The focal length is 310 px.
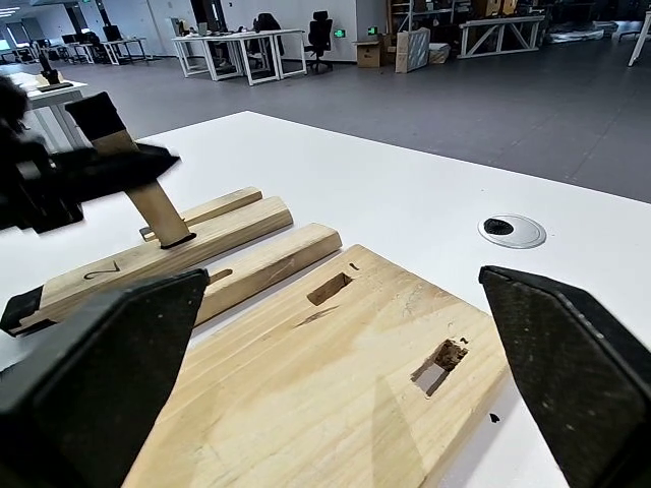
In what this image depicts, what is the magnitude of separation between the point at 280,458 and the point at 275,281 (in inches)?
5.73

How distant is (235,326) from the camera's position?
0.20m

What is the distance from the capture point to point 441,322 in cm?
18.5

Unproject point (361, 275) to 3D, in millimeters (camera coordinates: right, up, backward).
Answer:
(18, -11, -225)

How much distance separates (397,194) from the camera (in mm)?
370

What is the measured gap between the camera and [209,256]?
0.30m

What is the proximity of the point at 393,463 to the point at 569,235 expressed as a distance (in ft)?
0.86

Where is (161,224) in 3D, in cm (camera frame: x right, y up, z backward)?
(-15.7, 3.2, -27.6)

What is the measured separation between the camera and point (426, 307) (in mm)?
195

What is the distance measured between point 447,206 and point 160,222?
0.29 metres

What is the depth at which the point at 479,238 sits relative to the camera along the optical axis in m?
0.29

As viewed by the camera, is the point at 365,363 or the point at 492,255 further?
the point at 492,255

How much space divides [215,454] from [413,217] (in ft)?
0.88

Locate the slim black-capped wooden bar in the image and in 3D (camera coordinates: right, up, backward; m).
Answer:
[157,206], at (-0.155, 0.045, -0.267)

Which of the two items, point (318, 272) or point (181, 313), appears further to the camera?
point (318, 272)

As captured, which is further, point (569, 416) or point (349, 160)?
point (349, 160)

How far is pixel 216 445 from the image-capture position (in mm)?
142

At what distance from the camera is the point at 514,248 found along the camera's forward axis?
0.897ft
